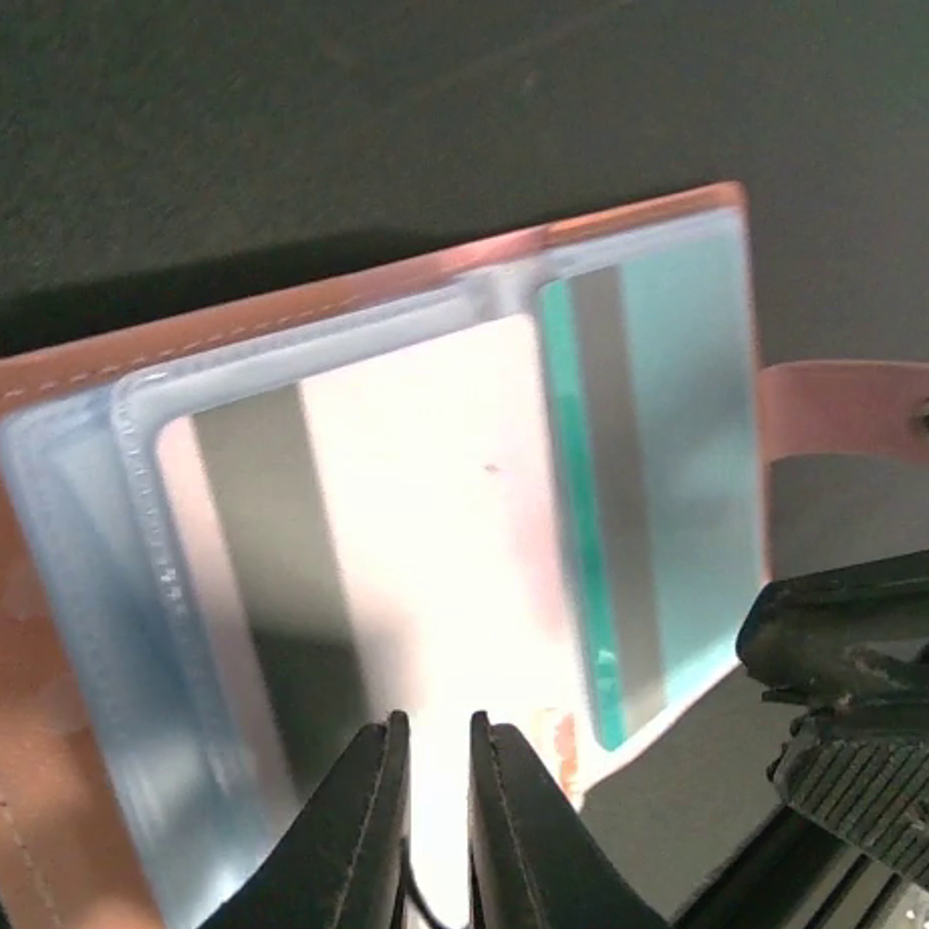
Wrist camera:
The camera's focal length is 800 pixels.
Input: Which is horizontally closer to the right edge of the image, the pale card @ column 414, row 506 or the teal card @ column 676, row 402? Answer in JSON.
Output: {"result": "the teal card"}
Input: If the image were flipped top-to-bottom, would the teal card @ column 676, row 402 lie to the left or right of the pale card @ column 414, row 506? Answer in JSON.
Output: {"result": "right"}
